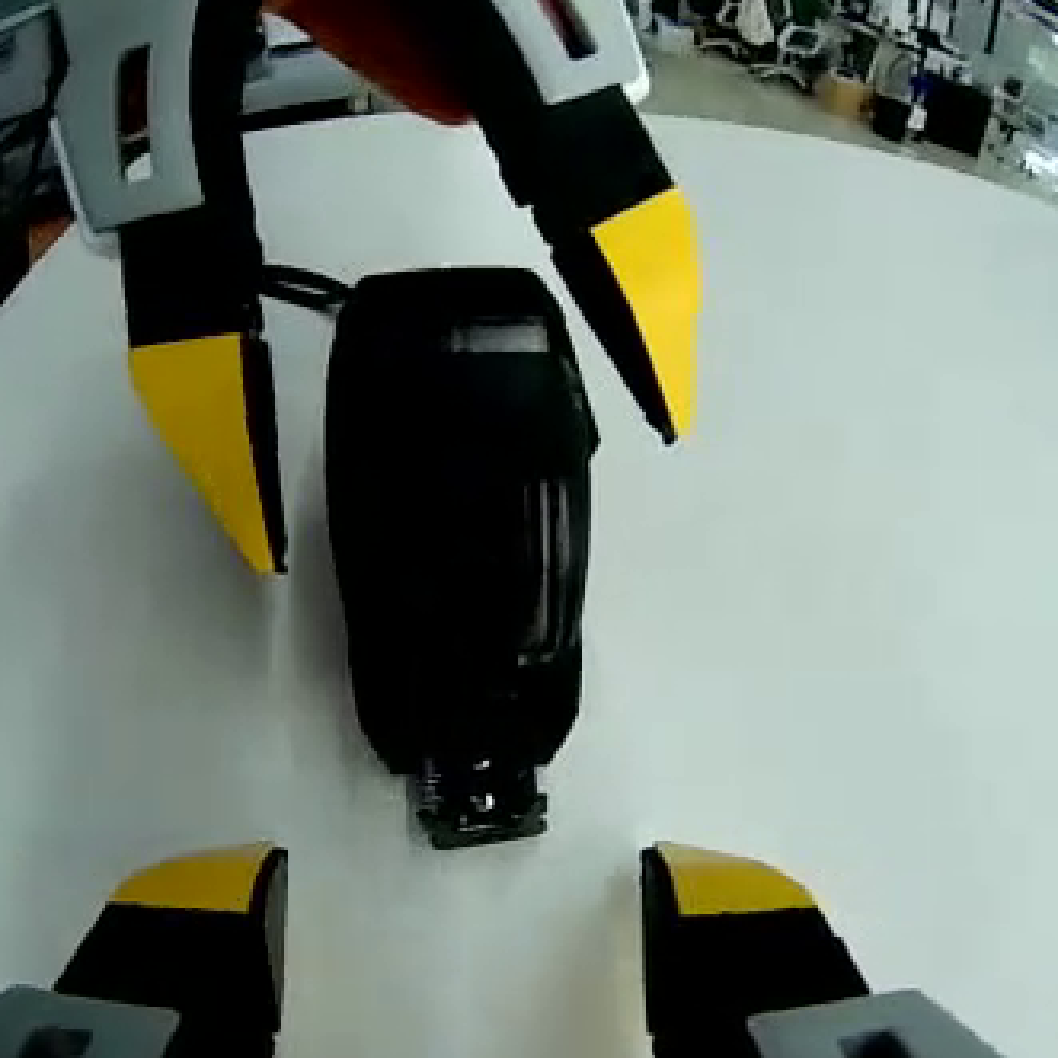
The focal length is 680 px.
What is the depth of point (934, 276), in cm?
29.7
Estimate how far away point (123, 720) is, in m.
0.153
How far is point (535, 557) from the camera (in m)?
0.108
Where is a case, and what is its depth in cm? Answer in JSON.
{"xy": [465, 522], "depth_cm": 10.8}
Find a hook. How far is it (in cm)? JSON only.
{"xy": [481, 800], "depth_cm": 12.5}
